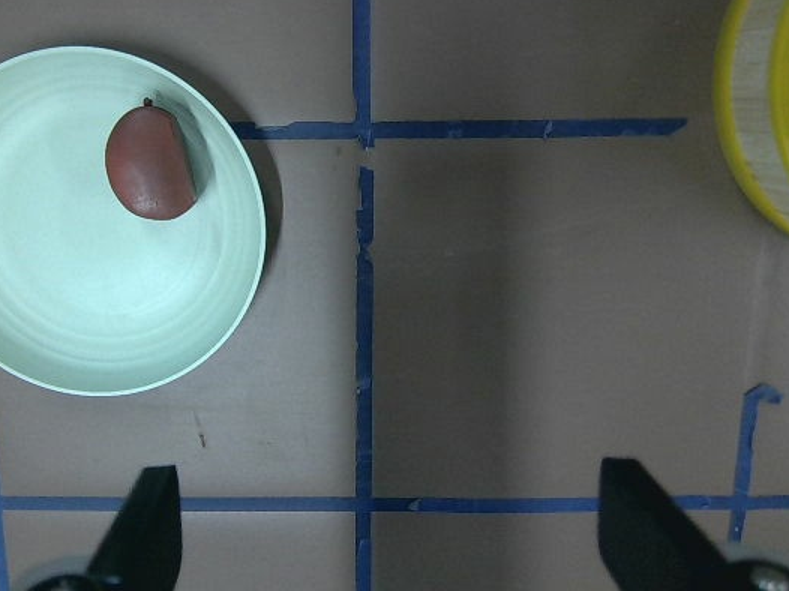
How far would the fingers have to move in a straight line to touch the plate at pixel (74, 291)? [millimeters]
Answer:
312 millimeters.
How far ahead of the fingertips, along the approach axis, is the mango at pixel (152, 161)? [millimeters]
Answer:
214 millimeters.
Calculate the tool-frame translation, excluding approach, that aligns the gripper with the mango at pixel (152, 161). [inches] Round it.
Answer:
Left 4 inches, up 3 inches.
